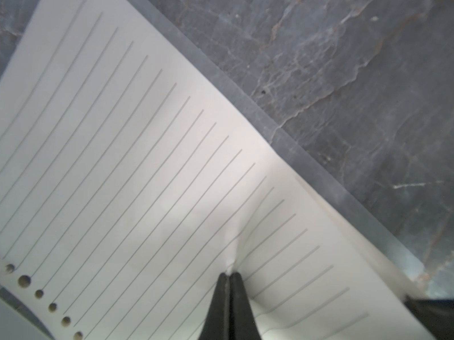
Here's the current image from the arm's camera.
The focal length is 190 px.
Question: Verify: TCP axis passes within 5 centimetres of the page located at (127, 190). Format: JSON
Answer: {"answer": false}

Question: If we only count the gripper's forward direction, how far is the page located at (127, 190) from the fingertips in centimetres? Format: JSON
Answer: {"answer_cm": 2.0}

